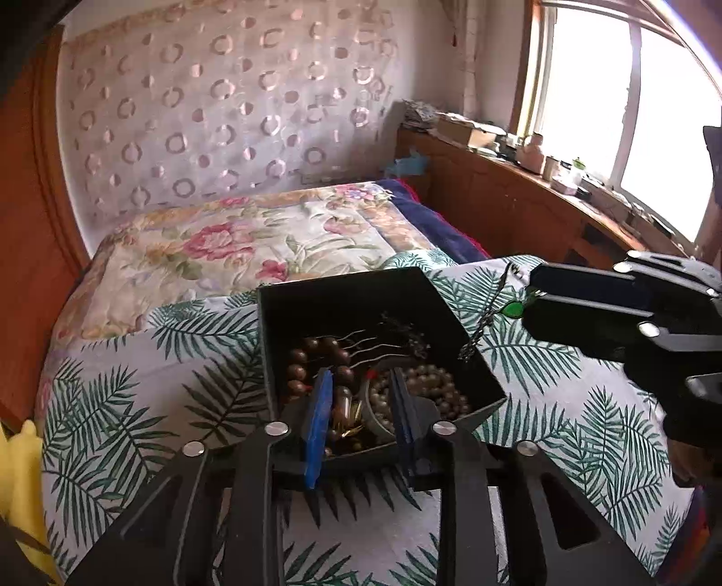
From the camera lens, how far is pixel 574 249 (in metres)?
0.956

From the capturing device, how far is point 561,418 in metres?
0.181

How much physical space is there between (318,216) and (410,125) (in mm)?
1342

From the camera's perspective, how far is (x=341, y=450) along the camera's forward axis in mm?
155

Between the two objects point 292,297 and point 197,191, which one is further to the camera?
point 197,191

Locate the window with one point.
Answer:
(632,99)

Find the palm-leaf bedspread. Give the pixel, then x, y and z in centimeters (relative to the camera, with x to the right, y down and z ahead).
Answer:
(136, 383), at (-19.1, 6.6, 17.2)

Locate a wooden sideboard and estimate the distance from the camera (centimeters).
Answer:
(519, 212), 118.0 centimeters

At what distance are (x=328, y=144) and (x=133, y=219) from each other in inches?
52.97

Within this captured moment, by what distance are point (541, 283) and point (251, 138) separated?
6.207ft

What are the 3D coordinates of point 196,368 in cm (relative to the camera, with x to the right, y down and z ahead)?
(-13.5, 5.0, 19.5)

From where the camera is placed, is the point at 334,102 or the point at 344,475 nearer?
the point at 344,475

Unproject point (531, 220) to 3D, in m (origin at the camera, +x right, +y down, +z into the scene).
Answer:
(0.837, -0.423, 1.127)

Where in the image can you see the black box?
(348, 293)

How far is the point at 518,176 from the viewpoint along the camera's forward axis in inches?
43.74

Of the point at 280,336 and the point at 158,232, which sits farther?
the point at 158,232

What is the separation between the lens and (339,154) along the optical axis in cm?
175.9

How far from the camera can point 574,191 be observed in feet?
3.275

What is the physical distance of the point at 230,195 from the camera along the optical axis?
5.385ft

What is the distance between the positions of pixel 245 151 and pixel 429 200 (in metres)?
1.279

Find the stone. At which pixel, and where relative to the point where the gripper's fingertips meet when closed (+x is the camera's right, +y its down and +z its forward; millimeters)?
(512, 309), offset (59, -34, -35)

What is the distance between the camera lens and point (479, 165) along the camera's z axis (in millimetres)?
1303
